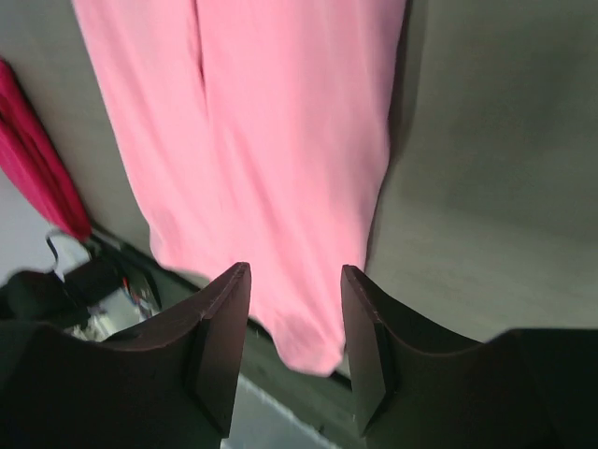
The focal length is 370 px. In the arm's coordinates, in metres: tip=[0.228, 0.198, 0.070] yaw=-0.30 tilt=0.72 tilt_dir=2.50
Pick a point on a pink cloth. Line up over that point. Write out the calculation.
Pink cloth: at (248, 107)
Where the gripper would land: (365, 209)
Offset right in the image ≈ -0.074 m
Offset up in the image ≈ 0.037 m
Image right, in the arm's axes = (cos(yaw), sin(yaw)) = (cos(-0.30), sin(-0.30)) = (0.955, -0.296)
Image up, in the arm's axes = (-sin(yaw), cos(yaw)) = (0.296, 0.955)
Move = offset right × image right + offset up × image up = -0.074 × (0.955, -0.296) + 0.037 × (0.296, 0.955) = (-0.060, 0.057) m
New position = tip + move = (0.228, 0.198) + (-0.060, 0.057) = (0.168, 0.255) m
Length of the move = √((-0.060)² + 0.057²) = 0.083 m
Lined up before the move (within 0.02 m)? 0.083 ≥ 0.02, so no
